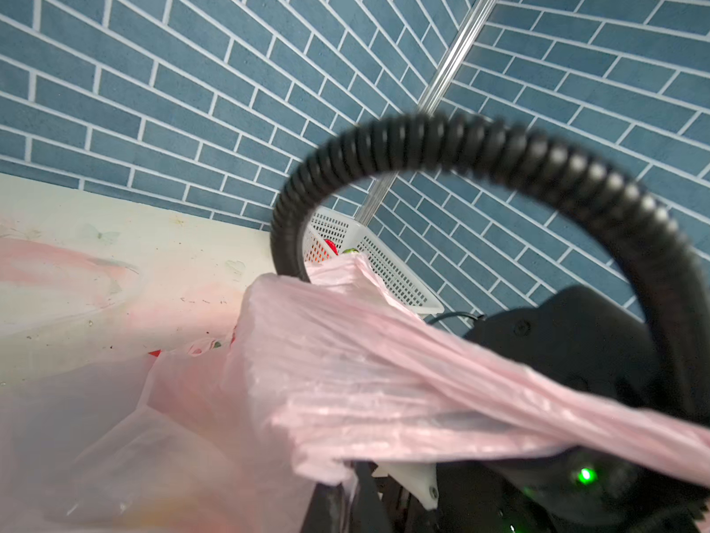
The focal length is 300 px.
Give the 3D distance separating the point at (674, 156) and the point at (467, 453). Answer in centimetres. -> My estimate is 69.3 centimeters.
Looking at this photo, what's the depth of the point at (458, 86)? Answer in centimetres. -> Depth: 77.2 centimeters.
Does the camera see the point at (359, 213) from a shorter distance than the point at (561, 254)? (Y/N) -> N
Checking: how far is the point at (359, 213) from the point at (145, 142)? Answer in centimetres. -> About 53.9 centimeters apart.
How far away from the viewer does the point at (464, 207) sit? Answer in centimetres. -> Around 73.6 centimeters.
At what distance from the camera does the point at (674, 156) appear? Answer in centimetres. -> I'd say 51.8 centimeters.
How far away does the point at (467, 453) sit from the point where this was shot? Answer in centimetres. -> Depth: 7.6 centimeters.
